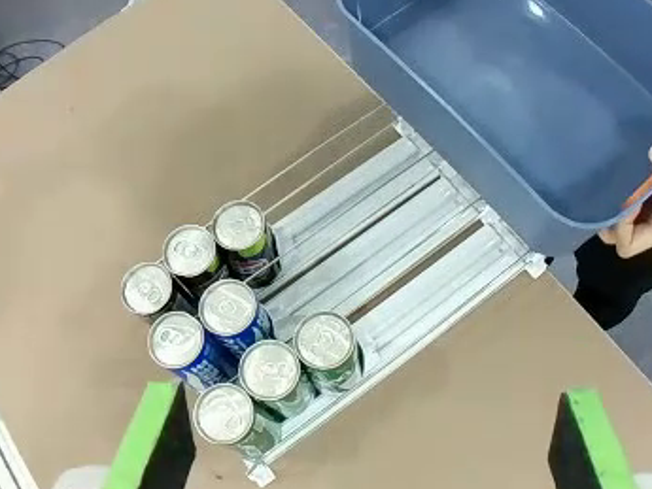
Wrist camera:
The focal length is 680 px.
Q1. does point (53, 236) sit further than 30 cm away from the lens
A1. Yep.

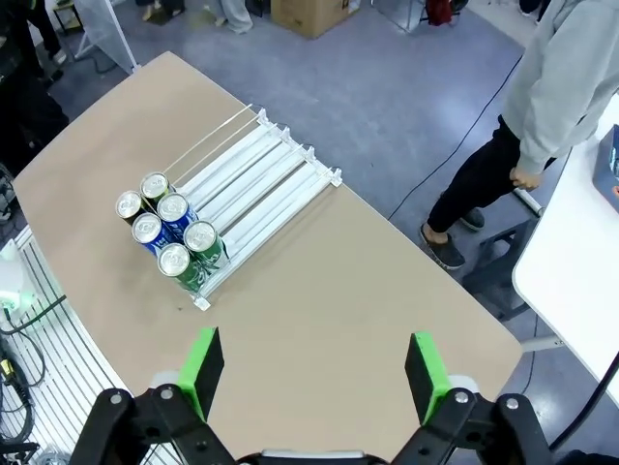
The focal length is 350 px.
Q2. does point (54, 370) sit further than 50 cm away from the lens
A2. Yep.

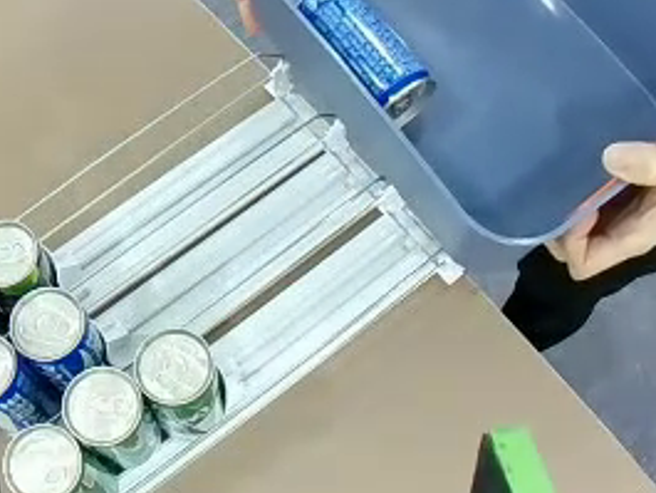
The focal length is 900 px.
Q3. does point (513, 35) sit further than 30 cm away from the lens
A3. Yep.

